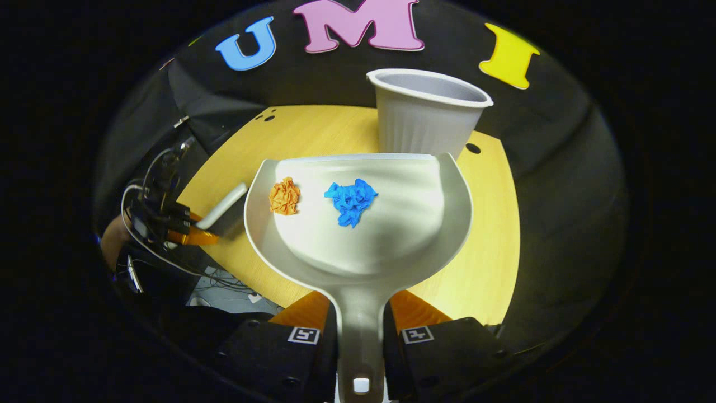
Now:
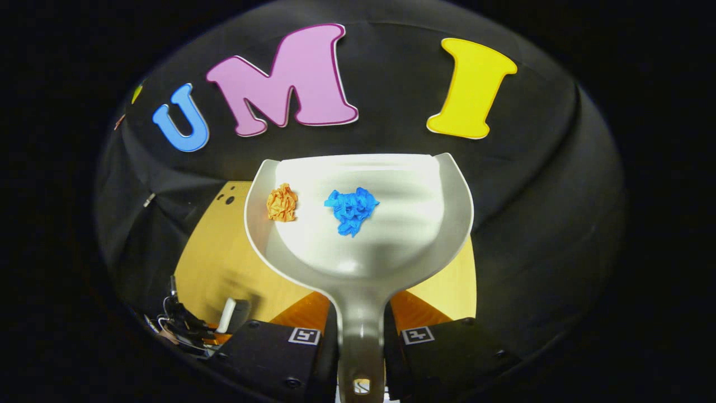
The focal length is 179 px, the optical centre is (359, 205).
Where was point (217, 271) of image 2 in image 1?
[236, 183]
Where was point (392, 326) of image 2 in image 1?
on the gripper
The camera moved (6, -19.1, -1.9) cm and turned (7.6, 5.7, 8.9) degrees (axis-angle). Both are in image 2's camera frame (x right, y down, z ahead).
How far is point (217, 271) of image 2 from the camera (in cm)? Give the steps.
Match in image 1: (236, 183)
Lens distortion: too large to triangulate
Depth ≈ 38.4 cm
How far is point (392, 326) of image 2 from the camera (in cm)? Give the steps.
Match in image 1: it moves with the camera, so can't triangulate
Depth ≈ 7.4 cm
